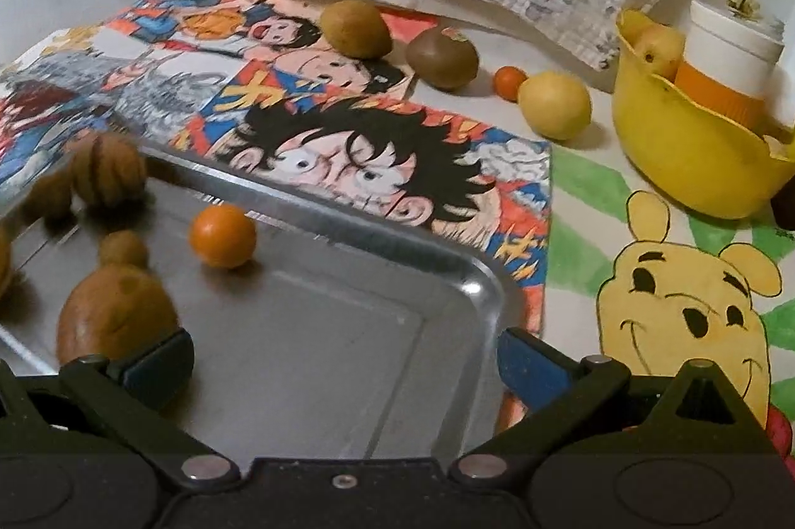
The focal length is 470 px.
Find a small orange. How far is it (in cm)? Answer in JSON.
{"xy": [222, 236], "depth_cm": 23.1}
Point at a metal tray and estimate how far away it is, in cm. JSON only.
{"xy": [488, 288], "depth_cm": 23.5}
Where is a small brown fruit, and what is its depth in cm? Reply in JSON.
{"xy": [123, 250], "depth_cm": 22.2}
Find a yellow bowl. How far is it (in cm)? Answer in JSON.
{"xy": [687, 156], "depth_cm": 27.1}
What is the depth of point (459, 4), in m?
0.438
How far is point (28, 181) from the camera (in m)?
0.289
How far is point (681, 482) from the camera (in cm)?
4.4
